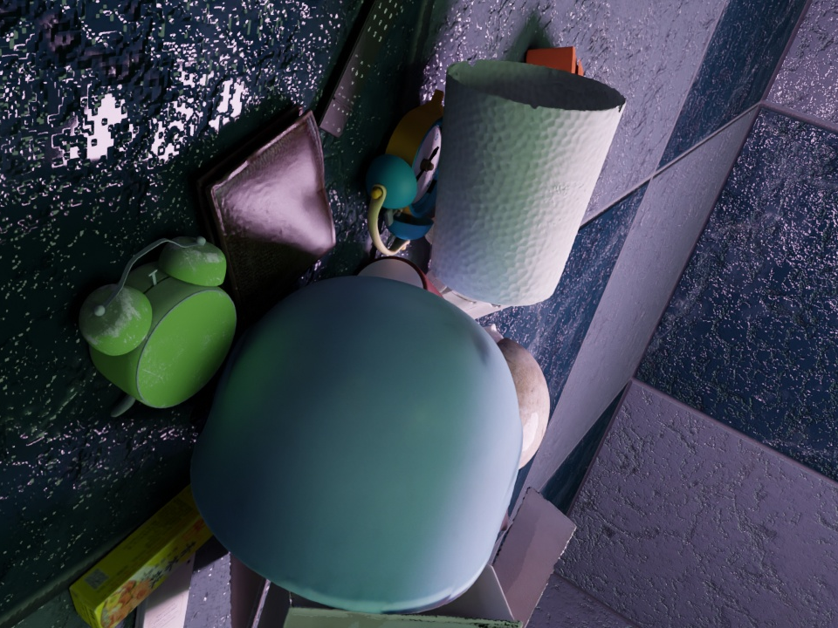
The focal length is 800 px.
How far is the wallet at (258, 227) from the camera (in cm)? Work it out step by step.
Edges: (299, 107), (242, 323)
Physical size ≈ 14.5 cm
Apparent size = √((299 − 242)² + (323 − 107)²) = 223 px
Depth = focal length × physical size ÷ apparent size = 800 × 14.5 ÷ 223 = 52.0 cm
